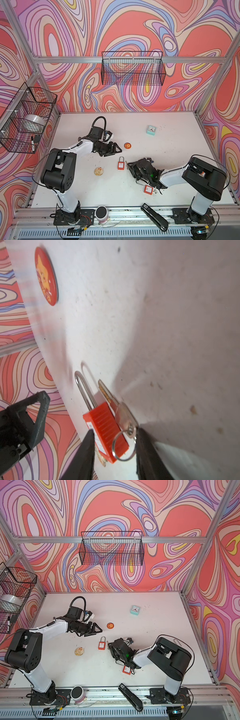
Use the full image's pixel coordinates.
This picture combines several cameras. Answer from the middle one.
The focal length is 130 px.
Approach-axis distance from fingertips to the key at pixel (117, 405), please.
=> 1.9 centimeters
